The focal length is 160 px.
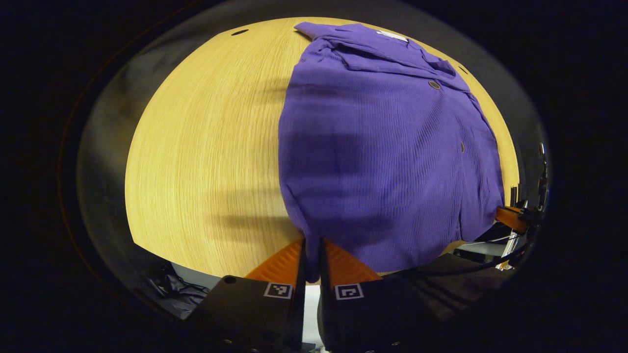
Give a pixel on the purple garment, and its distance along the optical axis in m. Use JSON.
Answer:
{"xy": [388, 162], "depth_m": 0.144}

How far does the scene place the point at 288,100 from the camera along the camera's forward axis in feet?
0.513

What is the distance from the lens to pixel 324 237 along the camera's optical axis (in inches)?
5.38

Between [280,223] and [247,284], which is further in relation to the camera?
[280,223]

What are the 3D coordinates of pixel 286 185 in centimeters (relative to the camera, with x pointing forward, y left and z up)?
(14.5, 2.5, -0.5)

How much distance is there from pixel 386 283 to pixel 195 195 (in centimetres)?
20.5

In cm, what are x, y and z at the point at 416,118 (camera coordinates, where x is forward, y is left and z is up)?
(15.0, -12.8, 8.8)

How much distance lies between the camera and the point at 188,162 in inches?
5.96

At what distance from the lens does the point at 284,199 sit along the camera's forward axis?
0.143 meters

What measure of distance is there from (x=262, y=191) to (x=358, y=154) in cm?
10.3

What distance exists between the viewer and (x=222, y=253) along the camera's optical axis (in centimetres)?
14.2

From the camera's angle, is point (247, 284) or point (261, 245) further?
point (261, 245)

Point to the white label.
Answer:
(392, 35)

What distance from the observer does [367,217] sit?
0.458 feet

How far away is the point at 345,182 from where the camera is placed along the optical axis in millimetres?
143

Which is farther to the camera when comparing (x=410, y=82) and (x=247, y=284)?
(x=410, y=82)

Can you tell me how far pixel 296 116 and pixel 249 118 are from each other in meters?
0.056

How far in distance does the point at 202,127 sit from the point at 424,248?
1.047 feet

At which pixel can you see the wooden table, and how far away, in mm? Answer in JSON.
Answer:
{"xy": [206, 162], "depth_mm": 151}

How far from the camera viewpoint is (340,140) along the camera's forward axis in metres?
0.148
